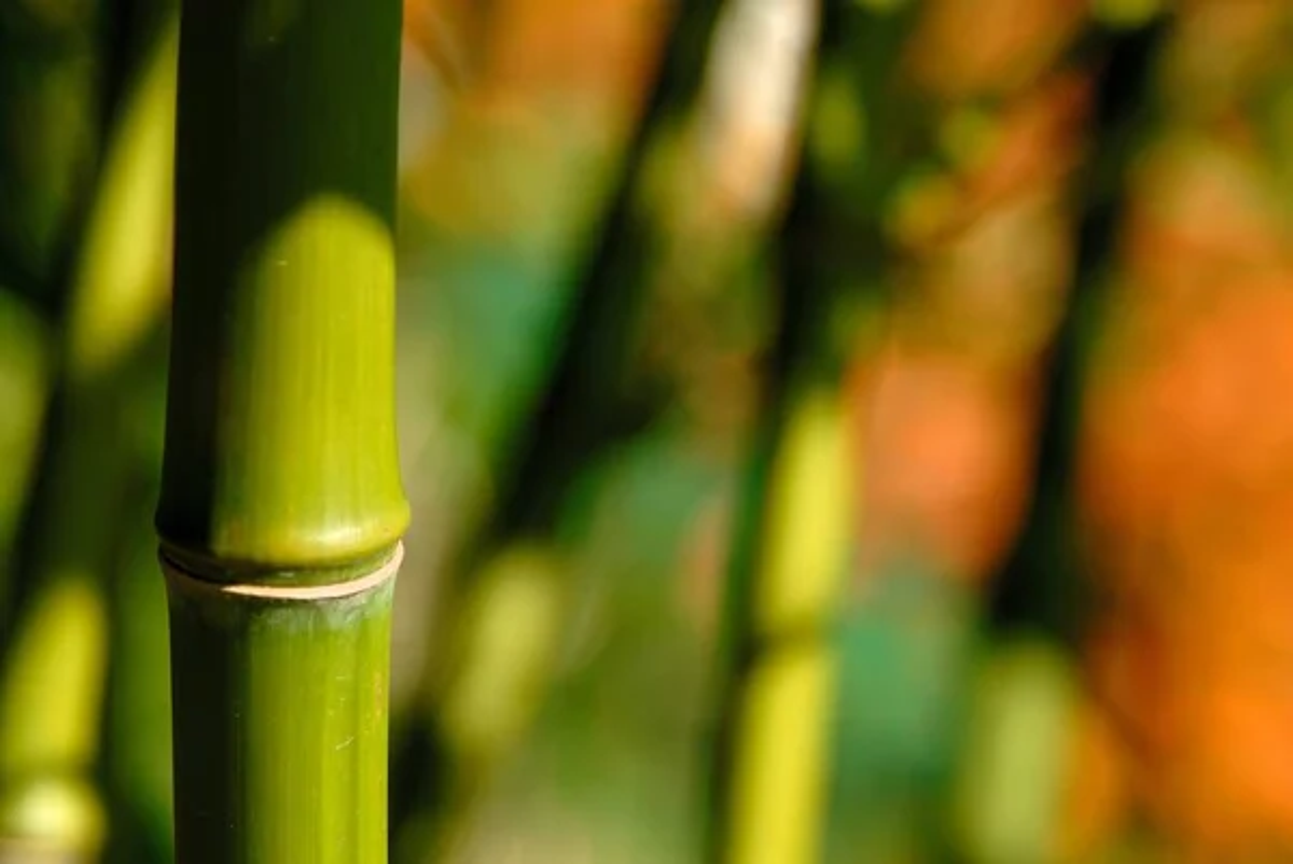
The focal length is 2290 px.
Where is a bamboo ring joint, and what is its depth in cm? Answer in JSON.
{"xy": [287, 591], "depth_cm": 39.7}
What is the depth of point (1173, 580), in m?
0.592
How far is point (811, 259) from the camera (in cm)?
57.8
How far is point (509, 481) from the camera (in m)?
0.587
